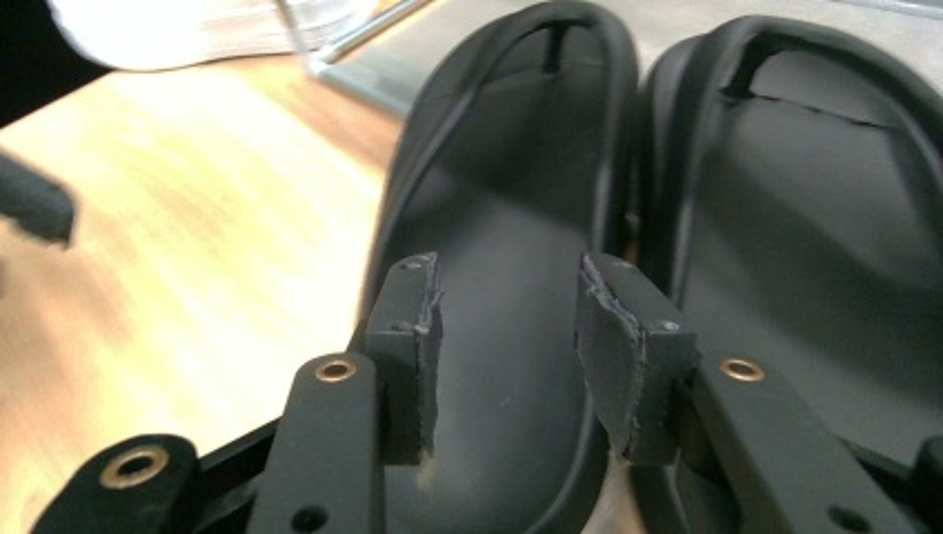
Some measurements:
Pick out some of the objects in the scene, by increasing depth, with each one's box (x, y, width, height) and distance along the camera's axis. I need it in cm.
black rubber sandal: [638, 18, 305, 454]; 20.3 cm
black rubber sandal: [363, 2, 275, 532]; 20.7 cm

